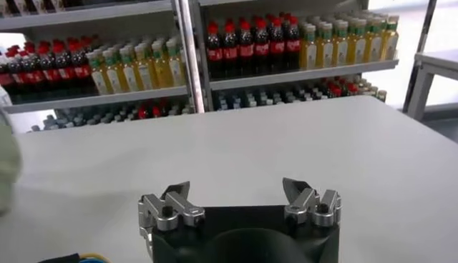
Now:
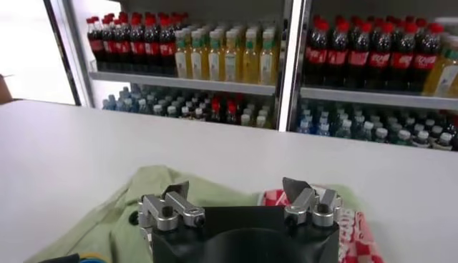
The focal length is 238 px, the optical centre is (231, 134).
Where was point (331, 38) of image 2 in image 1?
[222, 38]
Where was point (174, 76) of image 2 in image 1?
[96, 94]
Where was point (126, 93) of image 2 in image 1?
[51, 121]
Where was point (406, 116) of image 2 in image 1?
[299, 89]
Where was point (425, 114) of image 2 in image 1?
[312, 84]
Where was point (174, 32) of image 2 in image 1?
[86, 54]
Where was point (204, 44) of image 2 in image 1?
[117, 61]
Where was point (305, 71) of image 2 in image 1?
[209, 68]
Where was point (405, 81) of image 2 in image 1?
[285, 62]
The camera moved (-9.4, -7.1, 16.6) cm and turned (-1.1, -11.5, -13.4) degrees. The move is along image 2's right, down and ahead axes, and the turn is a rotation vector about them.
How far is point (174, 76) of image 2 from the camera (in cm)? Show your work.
In image 1: (96, 94)
Lens distortion: small
With the camera's turn undone = (96, 94) rotated by (1.1, 11.5, 13.4) degrees = (165, 70)
Shift in x = 165 - 174 = -9 px, too small to triangulate
Depth by eye ~ 105.4 cm
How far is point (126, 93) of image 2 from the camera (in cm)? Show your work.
In image 1: (51, 121)
Lens distortion: small
With the camera's turn undone = (51, 121) rotated by (1.1, 11.5, 13.4) degrees = (123, 87)
Shift in y = 87 - 93 = -6 px, too small to triangulate
Depth by eye ~ 130.2 cm
